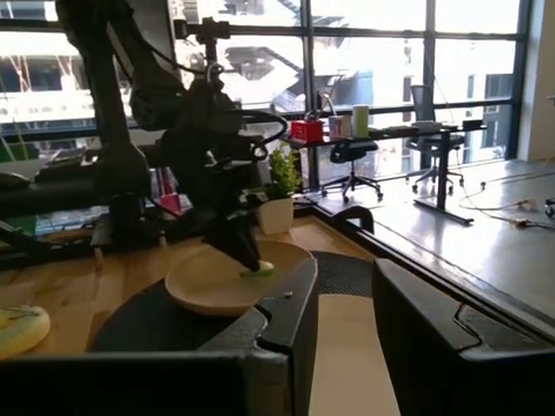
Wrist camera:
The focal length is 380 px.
Point (537, 243) — depth (feet)? Leave out the unit.

8.6

which of the tiny pale yellow donut seen at (17, 333) and point (320, 29) does the camera see from farther away

point (320, 29)

How far from the camera would you say point (88, 119) is (feet)? Leave out the unit.

10.2

How much farther than point (135, 67) is point (257, 71) from the camera (feet)? Leave out the unit.

9.9

Need the farther of point (280, 260) and point (7, 245) from the camera.

point (7, 245)

Kindly provide the distance between the tiny pale yellow donut seen at (17, 333) and point (257, 71). (in feet) Leave out the unit.

11.2

